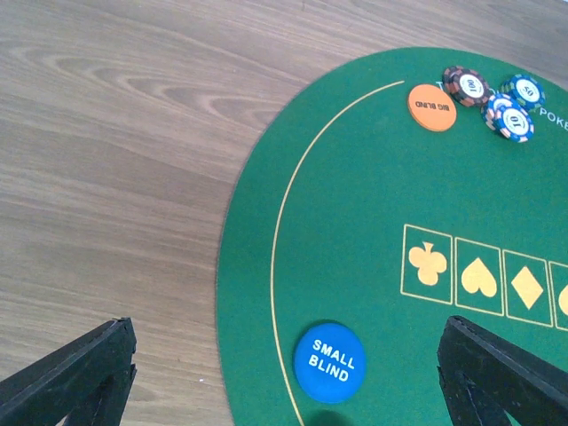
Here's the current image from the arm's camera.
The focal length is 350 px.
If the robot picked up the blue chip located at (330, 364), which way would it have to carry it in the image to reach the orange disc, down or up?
up
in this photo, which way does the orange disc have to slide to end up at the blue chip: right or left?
left
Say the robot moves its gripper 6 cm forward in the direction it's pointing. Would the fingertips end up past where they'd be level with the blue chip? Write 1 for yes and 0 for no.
0
